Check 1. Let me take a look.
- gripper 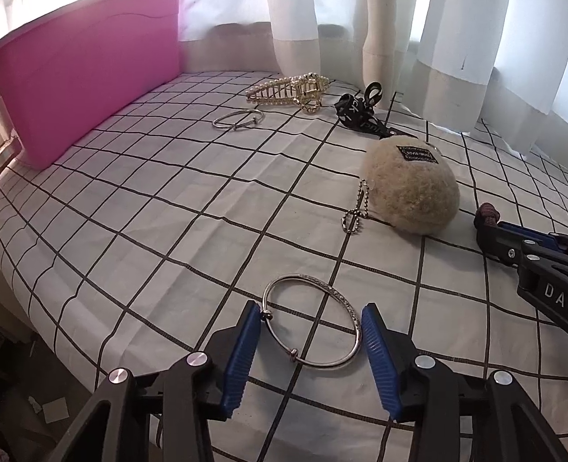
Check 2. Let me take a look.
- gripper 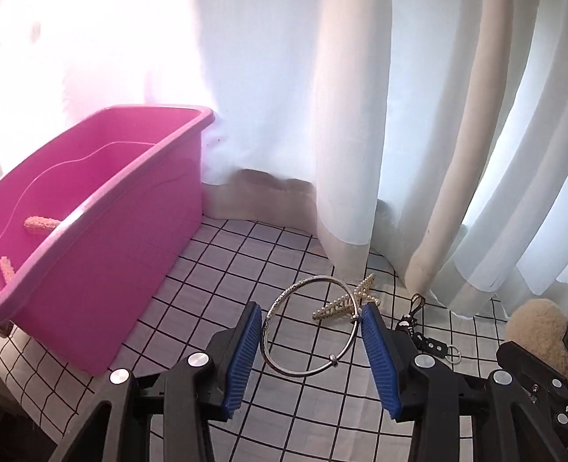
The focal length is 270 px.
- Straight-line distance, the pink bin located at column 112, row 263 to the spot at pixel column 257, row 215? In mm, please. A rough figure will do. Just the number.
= 261
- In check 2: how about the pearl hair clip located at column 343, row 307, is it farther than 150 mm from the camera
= yes
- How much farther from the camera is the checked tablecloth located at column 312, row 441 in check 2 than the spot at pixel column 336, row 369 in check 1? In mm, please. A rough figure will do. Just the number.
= 106
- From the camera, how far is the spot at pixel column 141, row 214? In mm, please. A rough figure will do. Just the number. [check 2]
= 261
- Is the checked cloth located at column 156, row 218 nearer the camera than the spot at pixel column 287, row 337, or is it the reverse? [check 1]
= spot at pixel column 287, row 337
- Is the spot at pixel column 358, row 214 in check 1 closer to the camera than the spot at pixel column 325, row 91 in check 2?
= yes
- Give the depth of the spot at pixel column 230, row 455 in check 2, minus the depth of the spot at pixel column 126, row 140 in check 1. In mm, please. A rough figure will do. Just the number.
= -57
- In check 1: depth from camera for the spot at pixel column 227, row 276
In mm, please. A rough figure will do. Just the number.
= 145
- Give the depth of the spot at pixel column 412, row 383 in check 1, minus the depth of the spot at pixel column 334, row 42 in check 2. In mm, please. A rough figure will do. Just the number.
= -146
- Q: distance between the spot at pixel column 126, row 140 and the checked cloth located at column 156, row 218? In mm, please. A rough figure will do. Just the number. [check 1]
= 152
